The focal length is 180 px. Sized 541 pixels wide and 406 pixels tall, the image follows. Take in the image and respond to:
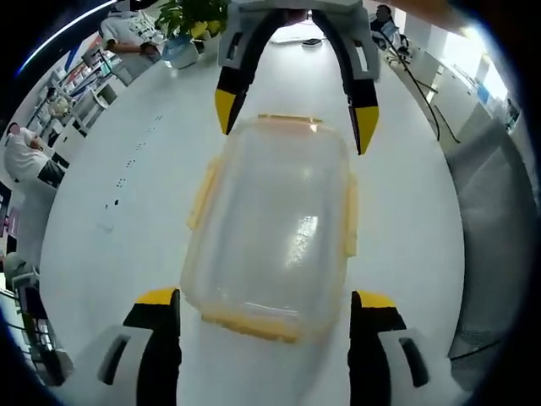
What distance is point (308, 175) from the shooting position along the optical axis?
20.6 centimetres

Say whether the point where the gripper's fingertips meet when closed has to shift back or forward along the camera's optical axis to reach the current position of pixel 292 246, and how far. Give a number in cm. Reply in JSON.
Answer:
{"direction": "forward", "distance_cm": 5.1}

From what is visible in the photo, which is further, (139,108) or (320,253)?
(139,108)

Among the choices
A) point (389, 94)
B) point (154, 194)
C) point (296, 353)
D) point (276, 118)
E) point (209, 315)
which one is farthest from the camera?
point (389, 94)

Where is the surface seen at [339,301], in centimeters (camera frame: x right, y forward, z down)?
(7.2, 15.1, 9.2)

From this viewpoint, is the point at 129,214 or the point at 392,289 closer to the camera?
the point at 392,289

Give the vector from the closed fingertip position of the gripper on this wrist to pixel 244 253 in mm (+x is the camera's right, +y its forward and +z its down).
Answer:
(-21, 54, -5)

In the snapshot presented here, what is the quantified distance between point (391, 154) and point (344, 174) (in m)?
0.099

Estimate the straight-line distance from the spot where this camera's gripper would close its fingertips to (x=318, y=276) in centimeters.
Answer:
6.6

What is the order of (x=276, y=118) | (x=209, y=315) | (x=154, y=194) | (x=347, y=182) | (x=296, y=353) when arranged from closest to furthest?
(x=296, y=353) → (x=209, y=315) → (x=347, y=182) → (x=154, y=194) → (x=276, y=118)

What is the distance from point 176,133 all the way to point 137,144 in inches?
4.37

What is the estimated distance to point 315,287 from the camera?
0.521 feet

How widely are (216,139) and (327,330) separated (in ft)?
0.935

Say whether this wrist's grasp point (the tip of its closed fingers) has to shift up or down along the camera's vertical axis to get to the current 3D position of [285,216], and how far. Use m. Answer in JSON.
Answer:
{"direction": "up", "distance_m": 0.043}

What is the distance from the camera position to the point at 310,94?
278mm

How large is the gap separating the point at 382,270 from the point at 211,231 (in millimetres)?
195

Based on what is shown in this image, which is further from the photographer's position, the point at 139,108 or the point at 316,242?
the point at 139,108

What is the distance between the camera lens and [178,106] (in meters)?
0.315

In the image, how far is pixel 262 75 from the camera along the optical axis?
1.069 feet

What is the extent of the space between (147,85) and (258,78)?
1.699 feet

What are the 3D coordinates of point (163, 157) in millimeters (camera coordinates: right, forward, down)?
(-173, 252, -86)

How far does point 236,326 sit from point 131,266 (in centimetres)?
16.6

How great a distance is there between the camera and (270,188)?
20.4cm

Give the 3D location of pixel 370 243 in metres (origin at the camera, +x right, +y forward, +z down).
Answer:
(0.113, 0.169, 0.037)

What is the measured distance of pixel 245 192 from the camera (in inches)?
8.07

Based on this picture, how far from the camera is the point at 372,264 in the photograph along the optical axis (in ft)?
0.525

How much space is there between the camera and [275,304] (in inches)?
6.10
